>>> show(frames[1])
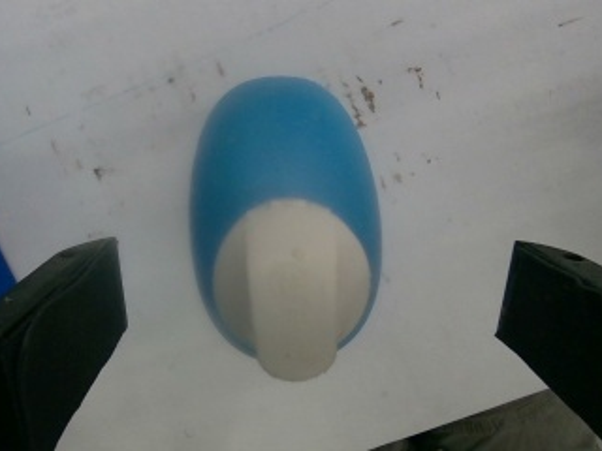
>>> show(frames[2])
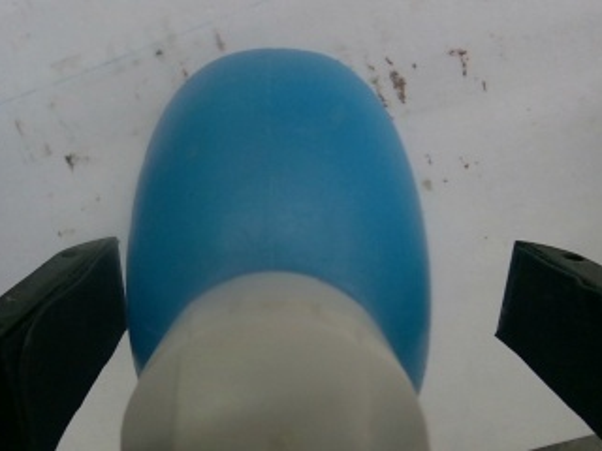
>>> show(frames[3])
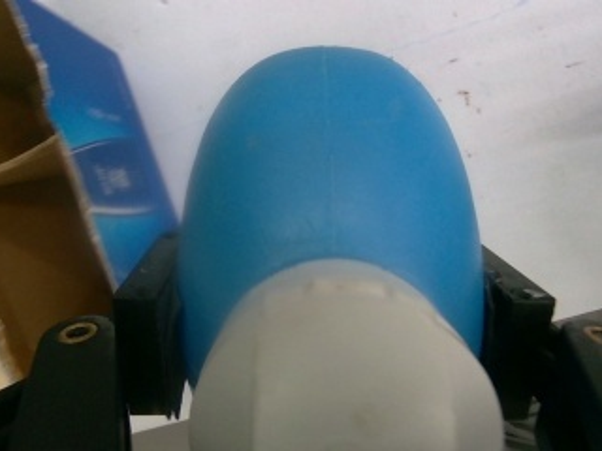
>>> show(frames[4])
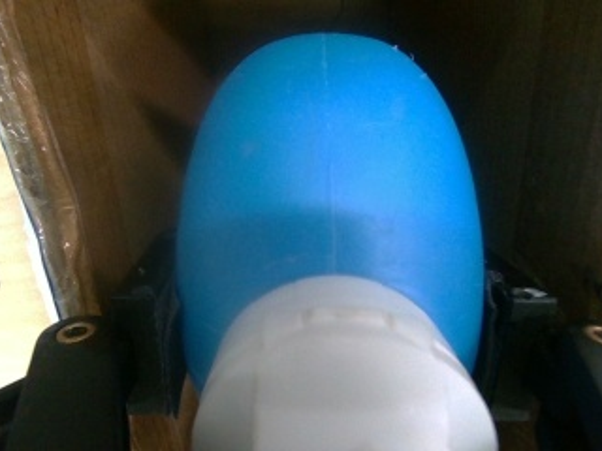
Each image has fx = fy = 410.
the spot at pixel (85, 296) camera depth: 64 mm.
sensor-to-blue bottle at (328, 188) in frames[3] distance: 74 mm.
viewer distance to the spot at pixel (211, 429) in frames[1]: 293 mm.
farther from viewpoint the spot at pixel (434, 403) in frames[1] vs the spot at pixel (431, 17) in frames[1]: The spot at pixel (434, 403) in frames[1].
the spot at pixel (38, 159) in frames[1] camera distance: 251 mm.
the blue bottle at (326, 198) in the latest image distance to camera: 70 mm.
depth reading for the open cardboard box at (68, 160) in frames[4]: 72 mm.
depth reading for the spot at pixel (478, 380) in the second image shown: 255 mm.
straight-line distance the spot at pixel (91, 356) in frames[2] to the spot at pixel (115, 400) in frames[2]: 201 mm.
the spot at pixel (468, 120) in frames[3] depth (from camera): 392 mm.
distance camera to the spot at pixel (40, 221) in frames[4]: 69 mm.
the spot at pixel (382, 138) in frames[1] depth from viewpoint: 267 mm.
